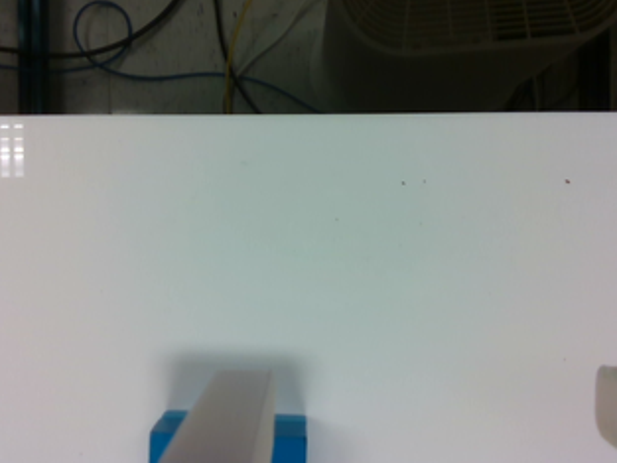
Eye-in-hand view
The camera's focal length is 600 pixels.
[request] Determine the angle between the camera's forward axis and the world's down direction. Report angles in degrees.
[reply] 2
